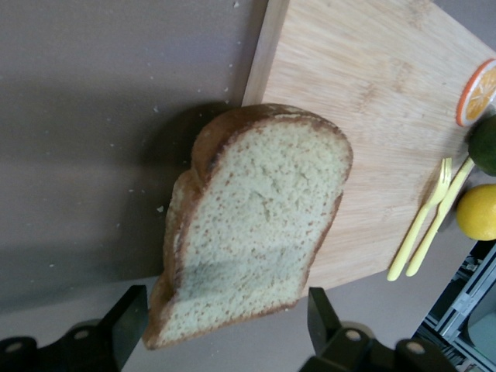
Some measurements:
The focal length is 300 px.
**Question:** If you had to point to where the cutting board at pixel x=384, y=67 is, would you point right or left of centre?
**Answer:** right

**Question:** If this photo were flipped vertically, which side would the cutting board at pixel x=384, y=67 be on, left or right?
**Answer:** right

